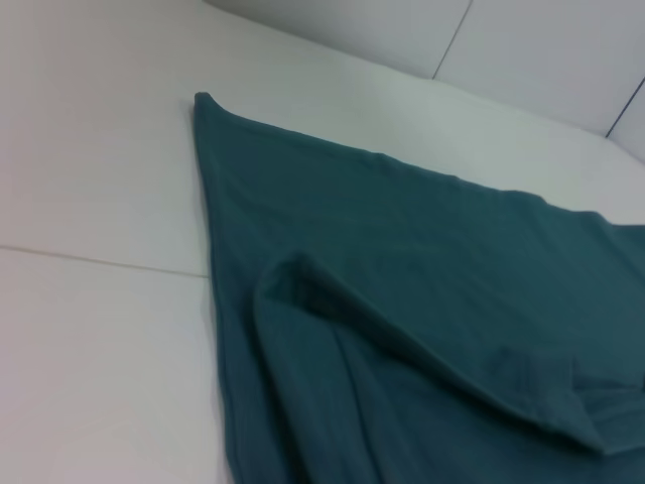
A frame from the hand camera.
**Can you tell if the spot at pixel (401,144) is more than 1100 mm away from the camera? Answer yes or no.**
no

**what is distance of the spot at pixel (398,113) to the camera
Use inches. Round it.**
29 in or so.

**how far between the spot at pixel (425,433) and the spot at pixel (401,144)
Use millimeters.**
Roughly 401 mm in a straight line.

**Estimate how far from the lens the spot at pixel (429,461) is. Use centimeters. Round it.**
Somewhere near 29 cm.

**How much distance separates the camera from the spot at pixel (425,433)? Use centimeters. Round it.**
The depth is 30 cm.

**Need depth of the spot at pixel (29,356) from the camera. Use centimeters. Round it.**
Roughly 25 cm.

